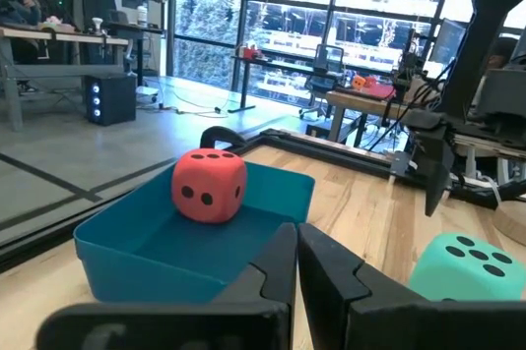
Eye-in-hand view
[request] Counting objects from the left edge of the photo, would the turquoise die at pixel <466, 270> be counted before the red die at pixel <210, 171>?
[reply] No.
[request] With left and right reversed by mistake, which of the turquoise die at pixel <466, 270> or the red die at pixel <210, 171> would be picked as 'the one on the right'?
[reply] The red die.
